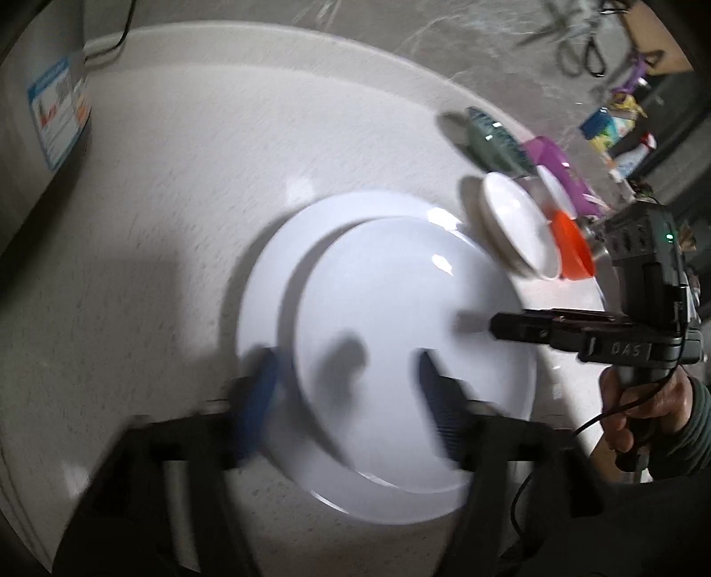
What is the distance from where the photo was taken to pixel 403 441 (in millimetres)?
126

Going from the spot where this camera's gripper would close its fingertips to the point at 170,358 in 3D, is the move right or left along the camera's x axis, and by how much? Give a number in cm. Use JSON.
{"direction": "left", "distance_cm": 9.8}

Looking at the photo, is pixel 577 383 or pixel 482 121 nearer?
pixel 577 383

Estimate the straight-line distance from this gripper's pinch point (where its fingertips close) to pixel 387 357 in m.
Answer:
0.03

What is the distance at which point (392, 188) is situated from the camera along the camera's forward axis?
23.6cm

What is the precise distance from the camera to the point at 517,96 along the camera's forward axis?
33.8 centimetres

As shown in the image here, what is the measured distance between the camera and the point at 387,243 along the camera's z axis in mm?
163

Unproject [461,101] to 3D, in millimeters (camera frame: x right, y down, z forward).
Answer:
(188, -322, 353)

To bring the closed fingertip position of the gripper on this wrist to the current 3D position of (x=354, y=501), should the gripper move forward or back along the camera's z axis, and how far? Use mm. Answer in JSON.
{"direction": "back", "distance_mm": 29}

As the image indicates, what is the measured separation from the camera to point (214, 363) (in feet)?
0.43

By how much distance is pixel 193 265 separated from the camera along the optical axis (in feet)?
0.48

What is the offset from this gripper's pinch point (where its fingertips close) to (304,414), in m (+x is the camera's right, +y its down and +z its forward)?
(-0.020, 0.019, -0.021)

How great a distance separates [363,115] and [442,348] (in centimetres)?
27.5

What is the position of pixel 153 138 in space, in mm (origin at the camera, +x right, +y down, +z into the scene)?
(-177, -137, 169)

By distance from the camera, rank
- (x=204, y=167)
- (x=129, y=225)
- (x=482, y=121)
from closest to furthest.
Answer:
(x=129, y=225) → (x=204, y=167) → (x=482, y=121)

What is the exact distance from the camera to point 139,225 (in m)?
0.14

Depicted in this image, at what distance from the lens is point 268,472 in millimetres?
117

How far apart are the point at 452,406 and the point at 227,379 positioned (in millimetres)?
113

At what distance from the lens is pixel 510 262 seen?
265 mm

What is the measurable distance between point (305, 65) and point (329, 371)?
14.99 inches

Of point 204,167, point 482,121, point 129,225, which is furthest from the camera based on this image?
point 482,121

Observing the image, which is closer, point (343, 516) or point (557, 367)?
point (343, 516)

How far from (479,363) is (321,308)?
0.12 m

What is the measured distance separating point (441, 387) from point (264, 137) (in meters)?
0.24

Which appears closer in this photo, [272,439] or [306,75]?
[272,439]

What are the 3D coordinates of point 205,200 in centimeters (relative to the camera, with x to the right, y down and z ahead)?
(-10.3, -6.4, 16.5)

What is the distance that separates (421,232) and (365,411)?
0.12m
